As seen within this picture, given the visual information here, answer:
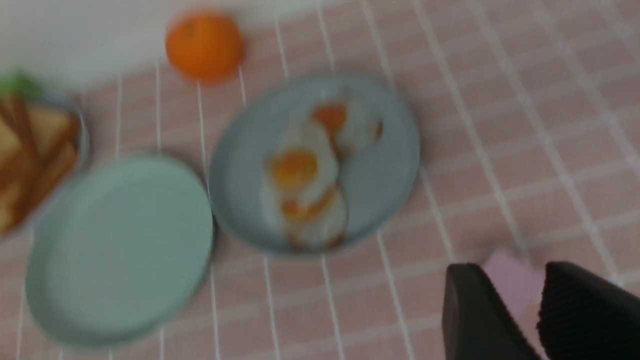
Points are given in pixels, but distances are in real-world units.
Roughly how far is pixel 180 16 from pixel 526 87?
0.360m

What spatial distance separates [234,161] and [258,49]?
14.2 centimetres

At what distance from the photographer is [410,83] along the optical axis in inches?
15.99

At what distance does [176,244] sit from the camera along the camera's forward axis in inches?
15.65

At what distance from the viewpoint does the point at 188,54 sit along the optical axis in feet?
1.426

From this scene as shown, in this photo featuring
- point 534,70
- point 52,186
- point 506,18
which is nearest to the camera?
point 534,70

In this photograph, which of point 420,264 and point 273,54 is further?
point 273,54

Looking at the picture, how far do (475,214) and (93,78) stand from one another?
453 mm

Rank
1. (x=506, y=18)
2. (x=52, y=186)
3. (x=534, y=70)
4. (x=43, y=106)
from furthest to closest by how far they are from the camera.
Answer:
(x=43, y=106), (x=52, y=186), (x=506, y=18), (x=534, y=70)

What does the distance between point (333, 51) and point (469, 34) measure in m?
0.128

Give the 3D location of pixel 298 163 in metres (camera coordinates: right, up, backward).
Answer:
(-0.026, 0.021, -0.376)

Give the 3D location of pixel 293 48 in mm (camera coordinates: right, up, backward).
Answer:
(-37, 143, -465)

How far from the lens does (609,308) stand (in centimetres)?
8.6

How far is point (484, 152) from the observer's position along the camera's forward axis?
358 millimetres

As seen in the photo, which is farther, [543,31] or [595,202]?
[543,31]

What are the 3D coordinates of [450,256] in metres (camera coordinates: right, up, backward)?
(0.088, -0.050, -0.330)

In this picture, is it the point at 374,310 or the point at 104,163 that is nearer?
the point at 374,310

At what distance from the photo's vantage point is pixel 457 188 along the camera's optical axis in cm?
35.1

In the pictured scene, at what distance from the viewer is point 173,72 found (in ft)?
1.634

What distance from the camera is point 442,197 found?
351 mm

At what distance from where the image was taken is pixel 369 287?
0.337m

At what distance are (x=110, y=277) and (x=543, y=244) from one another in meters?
0.356

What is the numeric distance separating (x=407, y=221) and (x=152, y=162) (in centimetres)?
24.7
